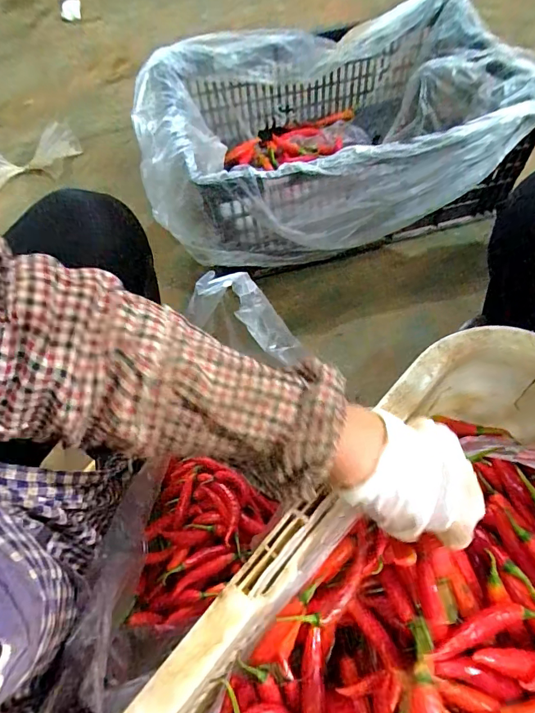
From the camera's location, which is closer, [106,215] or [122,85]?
[106,215]

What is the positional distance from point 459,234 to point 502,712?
0.838m

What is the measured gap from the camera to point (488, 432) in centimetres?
39.2

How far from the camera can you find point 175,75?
3.239ft

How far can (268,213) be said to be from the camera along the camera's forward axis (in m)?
0.762

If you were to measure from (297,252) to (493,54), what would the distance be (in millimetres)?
524

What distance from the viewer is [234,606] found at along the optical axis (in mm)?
262

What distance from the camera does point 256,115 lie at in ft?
3.637

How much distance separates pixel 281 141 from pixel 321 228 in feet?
1.379

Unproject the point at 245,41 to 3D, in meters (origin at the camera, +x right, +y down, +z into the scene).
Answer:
(-0.051, -0.739, 1.055)

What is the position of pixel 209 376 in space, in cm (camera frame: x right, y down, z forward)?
(-3.2, 1.2, 24.2)

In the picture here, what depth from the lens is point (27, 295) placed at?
20.5cm

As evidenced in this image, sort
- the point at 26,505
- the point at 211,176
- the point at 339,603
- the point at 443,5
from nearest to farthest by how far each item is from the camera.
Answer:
1. the point at 339,603
2. the point at 26,505
3. the point at 211,176
4. the point at 443,5

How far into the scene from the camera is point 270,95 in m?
1.077

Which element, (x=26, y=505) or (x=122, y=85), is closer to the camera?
(x=26, y=505)

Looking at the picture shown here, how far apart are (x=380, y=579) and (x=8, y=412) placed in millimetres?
327

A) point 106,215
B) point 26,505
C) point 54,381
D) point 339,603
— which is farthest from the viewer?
point 106,215

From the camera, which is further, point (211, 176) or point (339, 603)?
point (211, 176)

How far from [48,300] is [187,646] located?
0.214 m

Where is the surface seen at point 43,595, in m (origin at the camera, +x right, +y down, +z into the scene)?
(-0.151, 0.163, 0.293)

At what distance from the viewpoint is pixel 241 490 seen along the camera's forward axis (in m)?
0.584

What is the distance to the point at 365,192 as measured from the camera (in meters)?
0.756

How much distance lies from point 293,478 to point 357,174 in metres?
0.634
